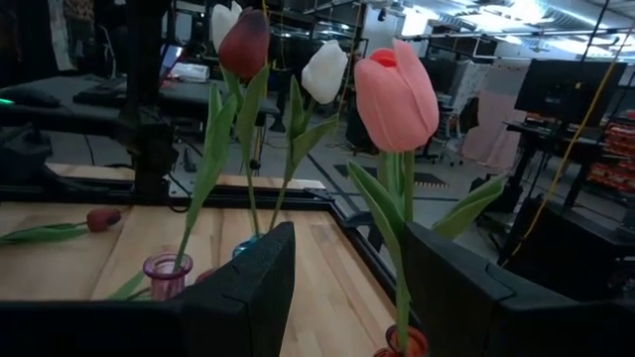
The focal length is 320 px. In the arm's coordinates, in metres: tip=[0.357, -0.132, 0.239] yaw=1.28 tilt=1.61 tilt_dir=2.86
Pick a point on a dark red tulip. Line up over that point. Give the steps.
Dark red tulip: pixel (244, 44)
Going straight down, the gripper lands: below the picture
Gap right in the picture ≈ -0.074 m
Gap up in the picture ≈ 0.133 m
Picture right, in the arm's axes = (cos(yaw), sin(yaw)) = (cos(1.28), sin(1.28)) = (0.287, 0.958)
Picture up, in the arm's axes = (-sin(yaw), cos(yaw)) = (-0.958, 0.287)
Move = gap right × picture right + gap up × picture up = -0.074 × (0.287, 0.958) + 0.133 × (-0.958, 0.287) = (-0.149, -0.033) m
Target = tip + move = (0.357, -0.132) + (-0.149, -0.033) = (0.208, -0.165) m
Length of the move = √((-0.149)² + (-0.033)²) = 0.153 m
Lined up before the move (within 0.02 m)? 0.153 ≥ 0.02, so no
